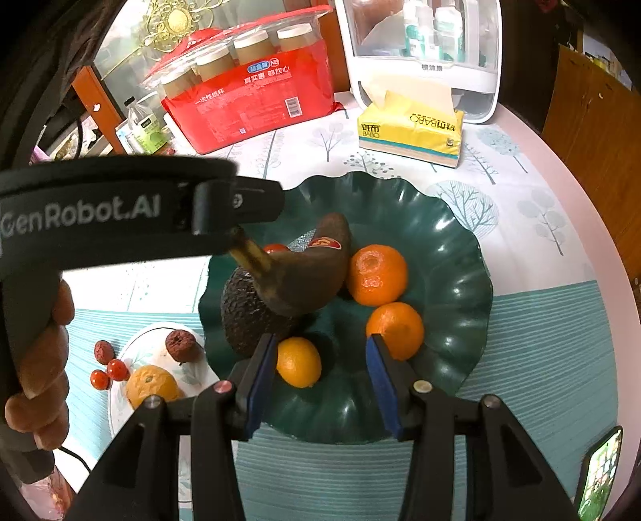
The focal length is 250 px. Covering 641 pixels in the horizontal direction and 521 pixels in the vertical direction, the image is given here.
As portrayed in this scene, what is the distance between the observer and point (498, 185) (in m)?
0.226

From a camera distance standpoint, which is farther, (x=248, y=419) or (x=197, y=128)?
(x=197, y=128)

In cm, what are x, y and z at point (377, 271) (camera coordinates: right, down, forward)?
(3.7, -0.3, 15.9)

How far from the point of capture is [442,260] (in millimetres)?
183

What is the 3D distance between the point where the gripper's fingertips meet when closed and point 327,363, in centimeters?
4.9

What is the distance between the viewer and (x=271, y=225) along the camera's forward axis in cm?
23.6

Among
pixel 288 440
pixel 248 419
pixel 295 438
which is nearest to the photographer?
pixel 248 419

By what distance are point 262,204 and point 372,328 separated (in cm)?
10.2

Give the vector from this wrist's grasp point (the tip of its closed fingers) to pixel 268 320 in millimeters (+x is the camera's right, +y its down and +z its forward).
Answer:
(-34, -8, 20)

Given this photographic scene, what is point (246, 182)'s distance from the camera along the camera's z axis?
0.085 metres

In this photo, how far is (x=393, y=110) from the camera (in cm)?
23.8

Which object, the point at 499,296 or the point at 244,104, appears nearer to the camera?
the point at 499,296

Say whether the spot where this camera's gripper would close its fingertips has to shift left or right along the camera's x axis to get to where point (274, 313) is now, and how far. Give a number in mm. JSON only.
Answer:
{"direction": "left", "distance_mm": 31}

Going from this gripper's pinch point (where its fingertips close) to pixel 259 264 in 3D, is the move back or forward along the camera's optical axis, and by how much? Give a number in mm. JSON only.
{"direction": "back", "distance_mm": 30}

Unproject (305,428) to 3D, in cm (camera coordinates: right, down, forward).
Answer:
(-1.0, 9.7, 13.4)

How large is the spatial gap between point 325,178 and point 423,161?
0.135 metres

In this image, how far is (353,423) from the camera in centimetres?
13.4

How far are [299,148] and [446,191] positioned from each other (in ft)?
0.706

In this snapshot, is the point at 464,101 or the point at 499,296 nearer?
the point at 499,296

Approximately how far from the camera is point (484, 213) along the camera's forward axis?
0.694 ft

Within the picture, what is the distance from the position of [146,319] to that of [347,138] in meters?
0.363

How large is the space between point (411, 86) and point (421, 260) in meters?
0.242

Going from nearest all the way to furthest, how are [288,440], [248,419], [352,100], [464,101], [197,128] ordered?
[248,419] → [288,440] → [464,101] → [197,128] → [352,100]

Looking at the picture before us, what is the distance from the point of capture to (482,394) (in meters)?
0.138

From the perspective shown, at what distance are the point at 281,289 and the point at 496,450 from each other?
0.103m

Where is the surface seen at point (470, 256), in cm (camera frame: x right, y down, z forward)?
(11.8, -1.5, 16.7)

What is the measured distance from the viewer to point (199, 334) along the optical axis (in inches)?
8.23
